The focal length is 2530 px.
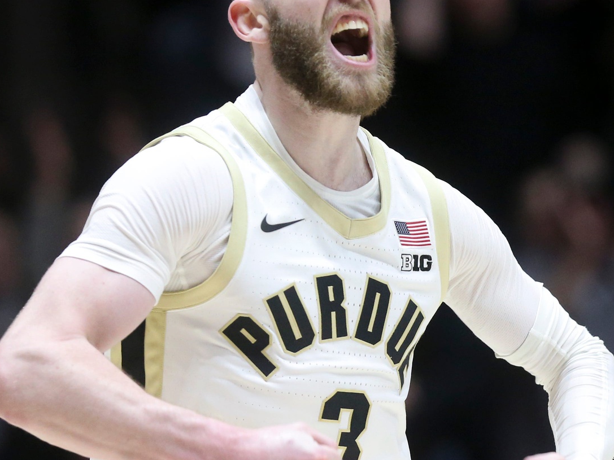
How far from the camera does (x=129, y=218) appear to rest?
6391mm

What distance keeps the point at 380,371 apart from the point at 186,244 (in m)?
0.81

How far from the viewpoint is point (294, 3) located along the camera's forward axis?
24.5ft

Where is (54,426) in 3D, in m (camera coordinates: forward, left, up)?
(5.84, 0.58, -0.45)

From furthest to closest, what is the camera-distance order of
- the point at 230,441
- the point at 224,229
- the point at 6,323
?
the point at 6,323, the point at 224,229, the point at 230,441

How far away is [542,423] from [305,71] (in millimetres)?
7660

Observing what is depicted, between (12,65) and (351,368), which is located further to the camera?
(12,65)

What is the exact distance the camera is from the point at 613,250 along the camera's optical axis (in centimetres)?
1592

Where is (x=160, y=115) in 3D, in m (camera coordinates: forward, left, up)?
(16.55, 0.96, 0.75)

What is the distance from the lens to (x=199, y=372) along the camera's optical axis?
6801 millimetres

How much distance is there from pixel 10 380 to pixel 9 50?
11498mm

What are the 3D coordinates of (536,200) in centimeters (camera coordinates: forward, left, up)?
(1592, -144, 18)

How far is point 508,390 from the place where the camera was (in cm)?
1504

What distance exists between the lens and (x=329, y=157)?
761 centimetres

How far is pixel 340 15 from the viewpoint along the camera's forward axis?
7408mm

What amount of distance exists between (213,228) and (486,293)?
1.50 m

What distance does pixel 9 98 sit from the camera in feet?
56.0

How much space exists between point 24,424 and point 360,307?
4.73 feet

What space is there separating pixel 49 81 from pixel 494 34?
307 centimetres

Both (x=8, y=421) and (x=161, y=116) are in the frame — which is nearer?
(x=8, y=421)

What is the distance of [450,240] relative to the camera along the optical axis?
7.76 metres

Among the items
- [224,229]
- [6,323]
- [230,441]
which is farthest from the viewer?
[6,323]

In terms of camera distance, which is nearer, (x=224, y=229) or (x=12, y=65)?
(x=224, y=229)
